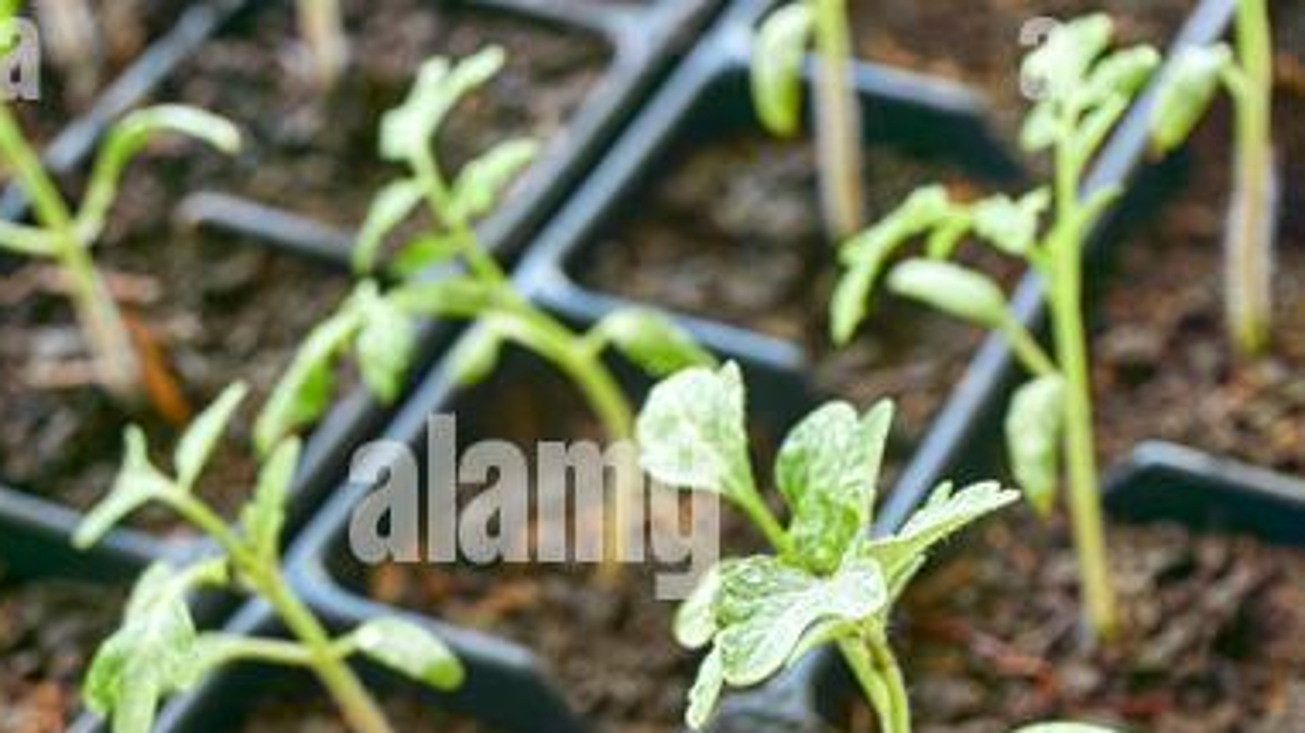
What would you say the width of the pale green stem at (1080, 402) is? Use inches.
0.1in

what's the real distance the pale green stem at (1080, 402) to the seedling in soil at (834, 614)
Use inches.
3.1in

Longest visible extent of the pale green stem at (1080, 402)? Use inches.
1.9in

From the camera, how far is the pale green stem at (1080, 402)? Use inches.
16.5in

